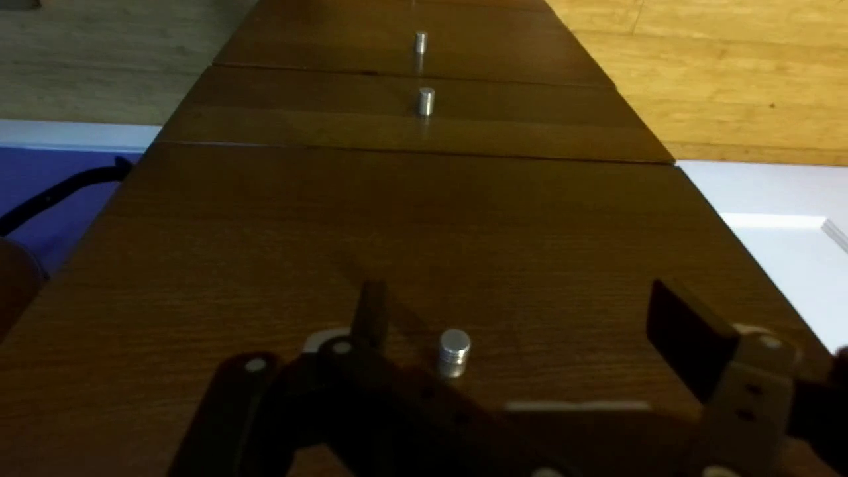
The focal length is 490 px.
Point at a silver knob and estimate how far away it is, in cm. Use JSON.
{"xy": [454, 351], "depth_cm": 18.7}
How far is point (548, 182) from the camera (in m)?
0.31
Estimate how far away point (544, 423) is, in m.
0.09
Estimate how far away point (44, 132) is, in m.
1.07
